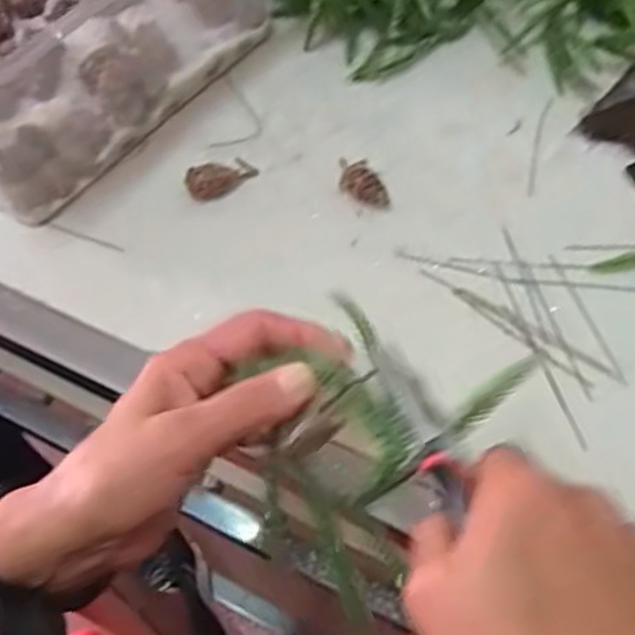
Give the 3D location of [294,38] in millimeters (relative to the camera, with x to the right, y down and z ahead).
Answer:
(-19, -217, 602)

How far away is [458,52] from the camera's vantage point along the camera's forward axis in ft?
1.975

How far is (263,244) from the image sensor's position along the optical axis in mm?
502

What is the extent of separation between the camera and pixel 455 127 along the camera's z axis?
22.47 inches

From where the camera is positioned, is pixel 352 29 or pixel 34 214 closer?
pixel 34 214

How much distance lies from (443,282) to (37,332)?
0.849 ft

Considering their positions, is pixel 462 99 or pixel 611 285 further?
pixel 462 99

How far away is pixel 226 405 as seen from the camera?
0.293 meters

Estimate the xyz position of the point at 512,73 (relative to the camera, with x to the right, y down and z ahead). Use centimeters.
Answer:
(14.4, -18.2, 59.1)

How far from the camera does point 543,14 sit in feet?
2.004

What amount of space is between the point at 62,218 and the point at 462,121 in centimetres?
29.5

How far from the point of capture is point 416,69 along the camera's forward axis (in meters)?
0.594

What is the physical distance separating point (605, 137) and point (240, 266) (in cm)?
27.7

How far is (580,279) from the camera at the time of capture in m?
0.508

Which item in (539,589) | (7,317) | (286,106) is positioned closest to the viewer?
(539,589)

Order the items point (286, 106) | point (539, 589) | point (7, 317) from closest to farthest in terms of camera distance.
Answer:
point (539, 589)
point (7, 317)
point (286, 106)

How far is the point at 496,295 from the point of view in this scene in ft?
1.630

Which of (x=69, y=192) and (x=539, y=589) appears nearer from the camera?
(x=539, y=589)

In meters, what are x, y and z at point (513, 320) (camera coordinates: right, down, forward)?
(0.121, 0.002, 0.488)

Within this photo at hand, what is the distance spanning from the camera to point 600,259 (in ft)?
1.686

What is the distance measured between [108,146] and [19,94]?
87mm

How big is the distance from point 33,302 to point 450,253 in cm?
27.1

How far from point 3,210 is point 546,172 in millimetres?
375
